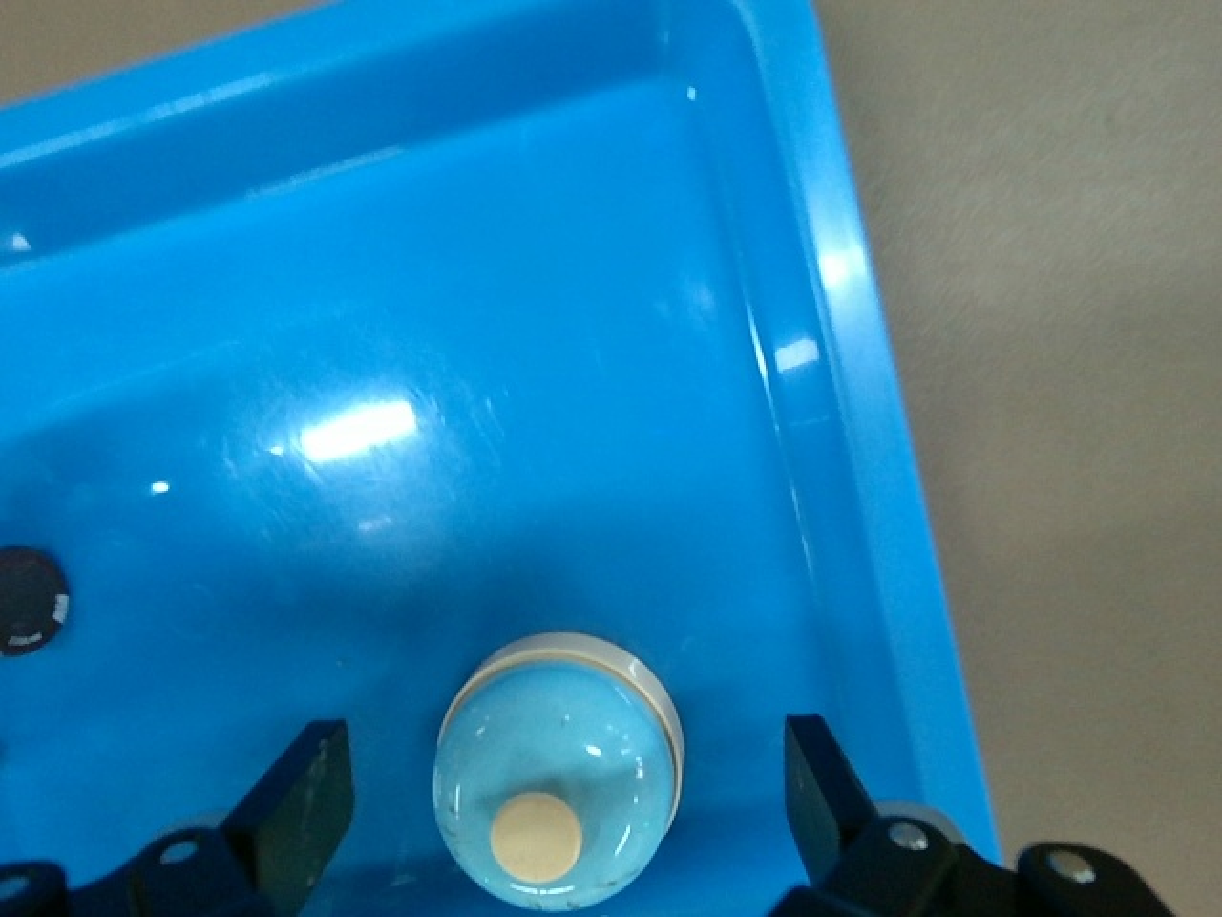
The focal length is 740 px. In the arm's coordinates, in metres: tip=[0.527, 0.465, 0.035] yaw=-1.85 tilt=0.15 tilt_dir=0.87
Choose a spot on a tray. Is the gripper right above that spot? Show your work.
Tray: at (443, 329)
Going straight down, the gripper lands at: (569, 725)
Offset right in the image ≈ -0.038 m
Offset up in the image ≈ 0.093 m
Image right, in the arm's axes = (cos(yaw), sin(yaw)) = (cos(-1.85), sin(-1.85)) = (-0.276, -0.961)
Image up, in the arm's axes = (-sin(yaw), cos(yaw)) = (0.961, -0.276)
Move = offset right × image right + offset up × image up = -0.038 × (-0.276, -0.961) + 0.093 × (0.961, -0.276) = (0.100, 0.011) m
Goal = tip + move = (0.527, 0.465) + (0.100, 0.011) = (0.627, 0.476) m
Length of the move = √(0.100² + 0.011²) = 0.101 m
Lined up (within 0.02 m)? 0.101 ≥ 0.02, so no
